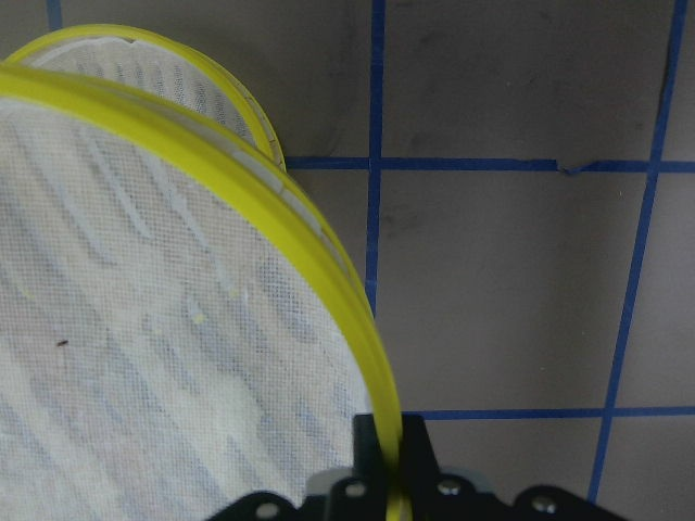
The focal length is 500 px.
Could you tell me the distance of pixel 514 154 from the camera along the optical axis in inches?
16.40

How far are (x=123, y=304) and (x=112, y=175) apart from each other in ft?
0.151

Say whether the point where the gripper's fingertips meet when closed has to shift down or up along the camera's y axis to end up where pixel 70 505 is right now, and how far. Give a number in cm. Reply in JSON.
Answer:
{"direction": "down", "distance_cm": 3.4}

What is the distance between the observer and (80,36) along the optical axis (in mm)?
323

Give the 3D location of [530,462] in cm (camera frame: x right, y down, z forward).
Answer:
(17.8, 20.7, 50.4)

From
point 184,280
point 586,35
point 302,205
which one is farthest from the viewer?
point 586,35

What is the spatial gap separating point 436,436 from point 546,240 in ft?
0.710

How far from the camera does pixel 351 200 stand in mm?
421

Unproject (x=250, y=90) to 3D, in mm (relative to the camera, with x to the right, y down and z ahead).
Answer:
(-81, -131, 393)

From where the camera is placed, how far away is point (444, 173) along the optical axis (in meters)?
0.418

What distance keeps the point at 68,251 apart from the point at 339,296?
9.8 centimetres

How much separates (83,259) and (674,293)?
0.483m

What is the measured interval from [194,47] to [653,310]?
45.7 centimetres

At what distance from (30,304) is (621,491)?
1.871 feet

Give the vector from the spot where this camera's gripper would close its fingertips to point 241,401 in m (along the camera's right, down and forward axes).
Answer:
(-0.052, -0.008, 0.023)

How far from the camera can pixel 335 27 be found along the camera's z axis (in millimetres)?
383

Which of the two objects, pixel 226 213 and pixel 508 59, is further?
pixel 508 59

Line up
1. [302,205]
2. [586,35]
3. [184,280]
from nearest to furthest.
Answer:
1. [302,205]
2. [184,280]
3. [586,35]

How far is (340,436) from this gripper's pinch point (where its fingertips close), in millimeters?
24

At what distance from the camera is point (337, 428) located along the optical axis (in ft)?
0.584

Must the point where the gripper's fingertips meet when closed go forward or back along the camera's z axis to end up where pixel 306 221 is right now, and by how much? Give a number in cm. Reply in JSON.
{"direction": "back", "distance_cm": 2.2}

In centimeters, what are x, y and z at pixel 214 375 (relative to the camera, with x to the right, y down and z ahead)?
(-5.0, 4.2, 18.1)

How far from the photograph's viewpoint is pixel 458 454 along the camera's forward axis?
0.498 metres

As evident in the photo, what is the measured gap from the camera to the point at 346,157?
0.411 m

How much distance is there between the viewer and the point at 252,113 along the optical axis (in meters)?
0.342

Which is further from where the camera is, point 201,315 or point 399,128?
point 399,128

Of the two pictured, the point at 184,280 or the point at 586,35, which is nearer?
the point at 184,280
